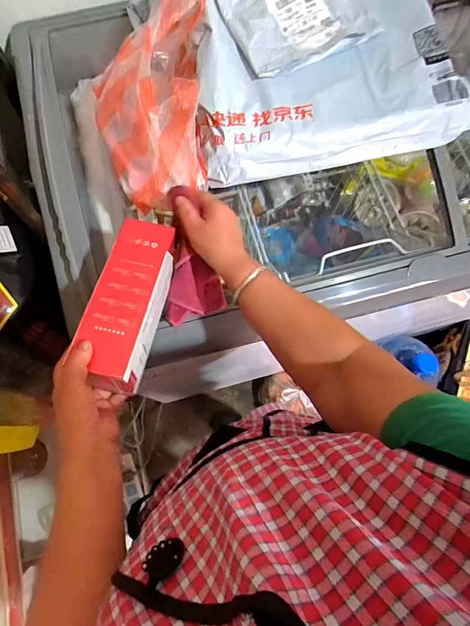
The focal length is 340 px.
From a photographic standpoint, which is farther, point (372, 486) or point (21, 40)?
point (21, 40)

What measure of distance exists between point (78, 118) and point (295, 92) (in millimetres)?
400

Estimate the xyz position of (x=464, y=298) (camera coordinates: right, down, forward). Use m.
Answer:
(0.720, -0.041, 1.123)

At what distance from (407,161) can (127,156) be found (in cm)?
62.0

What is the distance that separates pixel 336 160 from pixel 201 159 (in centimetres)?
19.7

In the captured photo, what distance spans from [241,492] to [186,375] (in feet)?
2.847

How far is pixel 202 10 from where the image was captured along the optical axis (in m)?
0.490

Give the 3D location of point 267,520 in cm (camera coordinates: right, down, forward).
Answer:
(1.9, 12.7, 20.4)

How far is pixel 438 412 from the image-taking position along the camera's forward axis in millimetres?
237

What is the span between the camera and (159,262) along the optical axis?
0.421m

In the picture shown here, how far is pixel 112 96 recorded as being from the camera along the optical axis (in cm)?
47.7

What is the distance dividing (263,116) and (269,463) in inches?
17.50

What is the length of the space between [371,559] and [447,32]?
99.1 centimetres

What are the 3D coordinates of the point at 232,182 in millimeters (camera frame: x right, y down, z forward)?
(-5, -191, 520)

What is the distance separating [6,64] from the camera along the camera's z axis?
0.602 m

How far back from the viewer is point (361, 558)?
0.165 meters

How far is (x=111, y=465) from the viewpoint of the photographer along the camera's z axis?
33.5 centimetres

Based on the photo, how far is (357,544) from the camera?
0.560 feet

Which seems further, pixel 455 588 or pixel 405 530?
pixel 405 530

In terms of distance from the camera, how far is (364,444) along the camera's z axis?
230mm

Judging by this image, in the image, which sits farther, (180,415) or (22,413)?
(180,415)

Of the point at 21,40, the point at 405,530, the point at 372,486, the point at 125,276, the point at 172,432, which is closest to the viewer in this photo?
the point at 405,530

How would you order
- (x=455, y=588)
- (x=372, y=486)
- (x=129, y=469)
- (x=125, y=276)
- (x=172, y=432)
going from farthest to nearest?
(x=172, y=432) → (x=129, y=469) → (x=125, y=276) → (x=372, y=486) → (x=455, y=588)
